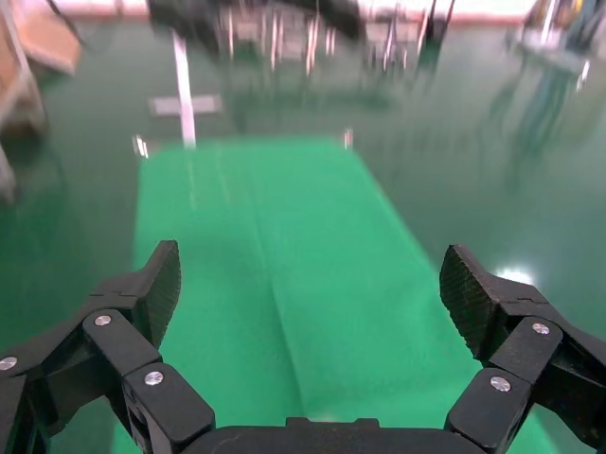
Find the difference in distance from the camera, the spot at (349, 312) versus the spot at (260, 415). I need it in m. Around 0.126m.
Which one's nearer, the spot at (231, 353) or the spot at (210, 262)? The spot at (231, 353).
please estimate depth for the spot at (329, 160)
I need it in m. Around 1.035m.
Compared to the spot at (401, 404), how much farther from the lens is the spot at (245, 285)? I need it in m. Around 0.160m.
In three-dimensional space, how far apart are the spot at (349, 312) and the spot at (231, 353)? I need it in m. Around 0.210m.
